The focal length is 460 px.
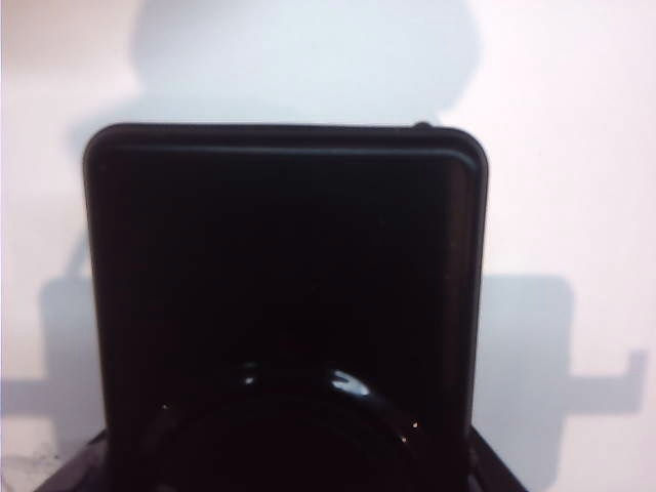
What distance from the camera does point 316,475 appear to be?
3.11 inches

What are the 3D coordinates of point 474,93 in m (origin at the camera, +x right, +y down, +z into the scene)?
(0.035, -0.038, 0.117)

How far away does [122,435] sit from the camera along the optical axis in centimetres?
8.8

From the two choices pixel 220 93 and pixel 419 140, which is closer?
pixel 419 140

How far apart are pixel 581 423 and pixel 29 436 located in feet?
0.511

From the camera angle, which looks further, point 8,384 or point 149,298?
point 8,384

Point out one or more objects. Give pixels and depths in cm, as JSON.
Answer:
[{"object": "power bank", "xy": [281, 288], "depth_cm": 8.0}]

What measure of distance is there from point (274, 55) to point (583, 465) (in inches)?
5.59

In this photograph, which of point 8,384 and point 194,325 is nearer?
point 194,325

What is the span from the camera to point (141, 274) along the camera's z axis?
82mm

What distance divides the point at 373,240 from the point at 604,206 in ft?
0.254

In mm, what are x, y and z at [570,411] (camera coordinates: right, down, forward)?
(67, 47, 132)

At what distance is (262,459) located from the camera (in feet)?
0.261

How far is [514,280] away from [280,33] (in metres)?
0.087

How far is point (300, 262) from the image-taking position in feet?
0.262

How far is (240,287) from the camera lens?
8.1cm

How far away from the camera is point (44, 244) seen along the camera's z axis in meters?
0.121

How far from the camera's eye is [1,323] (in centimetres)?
12.5
